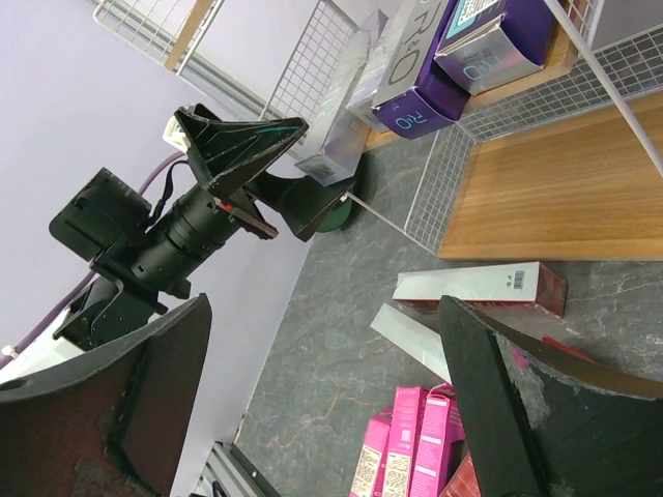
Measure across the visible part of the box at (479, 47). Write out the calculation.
Actual size ≈ 5.7 cm
Opposite edges: (438, 47), (548, 47)
Size in the image = 548 − 438 = 110 px
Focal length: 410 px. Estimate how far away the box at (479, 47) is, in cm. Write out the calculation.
Depth = focal length × actual size ÷ size in the image = 410 × 5.7 ÷ 110 = 21.2 cm
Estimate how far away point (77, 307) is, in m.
0.377
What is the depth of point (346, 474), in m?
0.542
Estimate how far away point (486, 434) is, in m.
0.107
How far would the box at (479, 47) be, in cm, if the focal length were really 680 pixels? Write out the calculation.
Depth = focal length × actual size ÷ size in the image = 680 × 5.7 ÷ 110 = 35.2 cm
